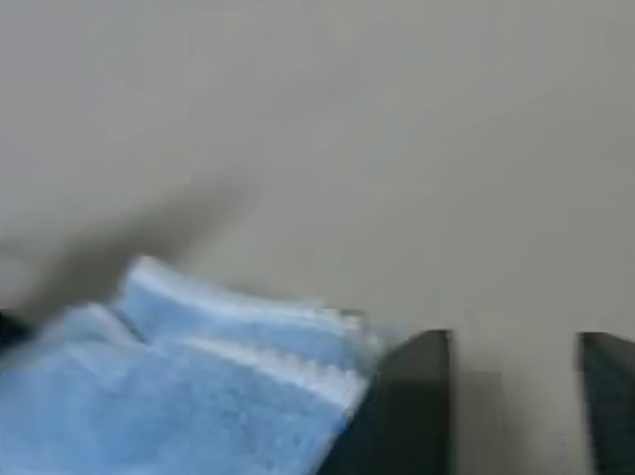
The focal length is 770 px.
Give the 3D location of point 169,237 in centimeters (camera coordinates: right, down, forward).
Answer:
(-5.6, 0.0, 31.1)

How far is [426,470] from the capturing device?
0.07 meters

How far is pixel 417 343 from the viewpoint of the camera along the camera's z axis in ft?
0.32

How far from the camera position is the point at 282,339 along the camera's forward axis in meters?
0.20

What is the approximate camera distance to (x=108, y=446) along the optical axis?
0.19 meters

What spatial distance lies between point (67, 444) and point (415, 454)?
154 millimetres

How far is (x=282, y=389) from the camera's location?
170 mm

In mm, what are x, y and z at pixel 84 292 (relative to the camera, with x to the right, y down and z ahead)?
(-86, 21, 303)

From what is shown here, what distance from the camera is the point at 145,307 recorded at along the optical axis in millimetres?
242

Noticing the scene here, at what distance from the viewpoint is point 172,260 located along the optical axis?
0.972 feet

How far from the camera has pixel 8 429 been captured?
0.721 feet

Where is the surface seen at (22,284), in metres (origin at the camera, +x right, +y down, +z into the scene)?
(-0.115, 0.019, 0.323)

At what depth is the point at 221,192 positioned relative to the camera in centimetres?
32.3
